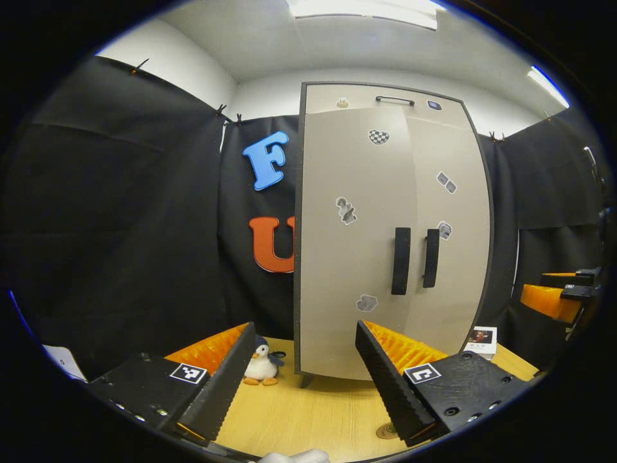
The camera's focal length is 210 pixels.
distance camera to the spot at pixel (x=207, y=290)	35 inches
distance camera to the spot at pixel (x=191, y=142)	30 inches
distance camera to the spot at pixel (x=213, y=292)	36 inches
